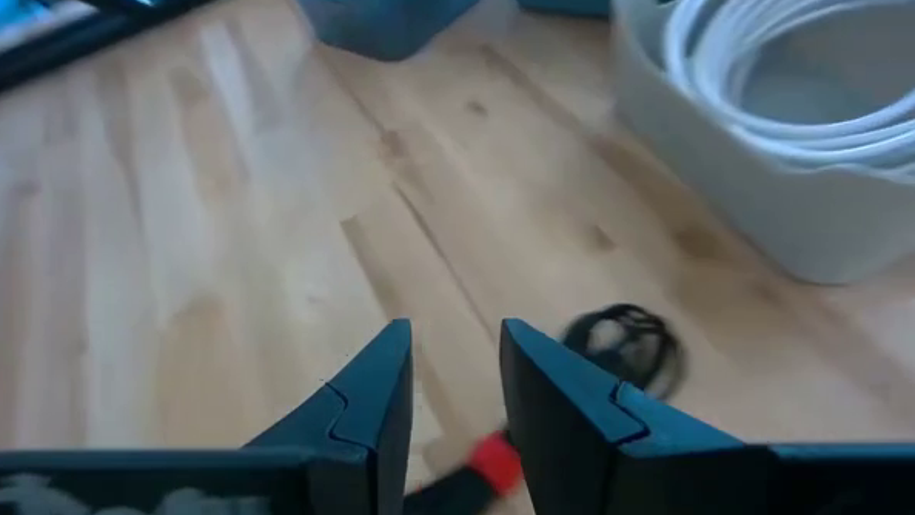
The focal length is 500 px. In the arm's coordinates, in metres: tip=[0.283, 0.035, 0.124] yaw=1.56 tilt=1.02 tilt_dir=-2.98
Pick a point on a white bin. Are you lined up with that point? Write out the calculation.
White bin: pixel (827, 219)
Spot straight below the gripper: (531, 486)
Error right in the picture ≈ 0.142 m
Error up in the picture ≈ 0.092 m
Picture right, in the arm's axes = (cos(yaw), sin(yaw)) = (cos(1.56), sin(1.56)) = (0.011, 1.000)
Picture up, in the arm's axes = (-sin(yaw), cos(yaw)) = (-1.000, 0.011)
Move = error right * picture right + error up * picture up = 0.142 * (0.011, 1.000) + 0.092 * (-1.000, 0.011) = (-0.090, 0.143) m
Goal = tip + move = (0.283, 0.035) + (-0.090, 0.143) = (0.193, 0.178) m
Length of the move = sqrt((-0.090)^2 + 0.143^2) = 0.169 m
Lined up (within 0.02 m)? 0.169 >= 0.02, so no
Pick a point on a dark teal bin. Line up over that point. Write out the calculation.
Dark teal bin: pixel (379, 22)
Spot straight below the gripper: (531, 486)
Error right in the picture ≈ -0.071 m
Error up in the picture ≈ 0.338 m
Picture right, in the arm's axes = (cos(yaw), sin(yaw)) = (cos(1.56), sin(1.56)) = (0.011, 1.000)
Picture up, in the arm's axes = (-sin(yaw), cos(yaw)) = (-1.000, 0.011)
Move = error right * picture right + error up * picture up = -0.071 * (0.011, 1.000) + 0.338 * (-1.000, 0.011) = (-0.339, -0.067) m
Goal = tip + move = (0.283, 0.035) + (-0.339, -0.067) = (-0.056, -0.032) m
Length of the move = sqrt((-0.339)^2 + (-0.067)^2) = 0.346 m
Lined up to begin with (within 0.02 m)? 0.346 >= 0.02, so no
